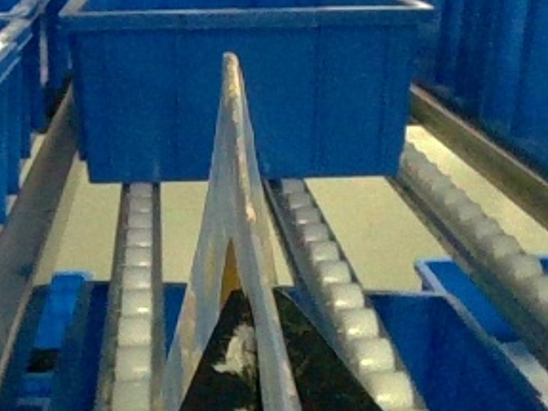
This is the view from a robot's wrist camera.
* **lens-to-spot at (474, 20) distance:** 87 cm.
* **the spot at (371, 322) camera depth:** 54 cm.
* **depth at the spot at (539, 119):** 76 cm.
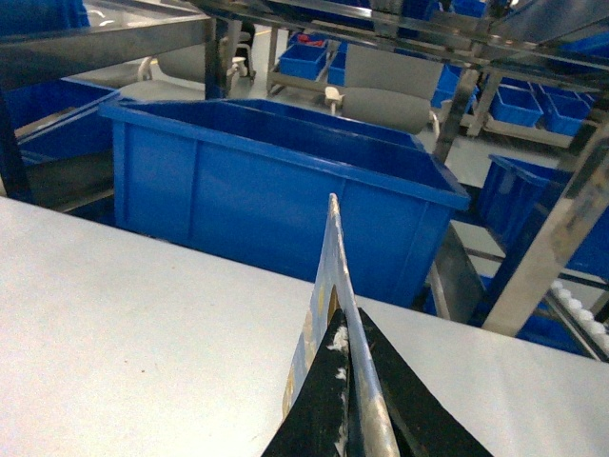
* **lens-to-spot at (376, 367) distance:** 8 cm.
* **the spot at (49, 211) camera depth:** 46 cm.
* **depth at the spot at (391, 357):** 8 cm.
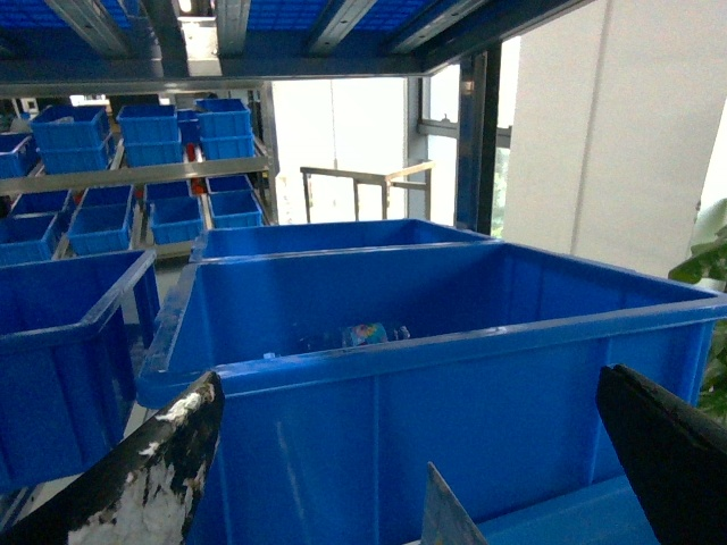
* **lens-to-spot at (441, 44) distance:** 80 cm.
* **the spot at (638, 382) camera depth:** 9 cm.
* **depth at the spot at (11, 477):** 47 cm.
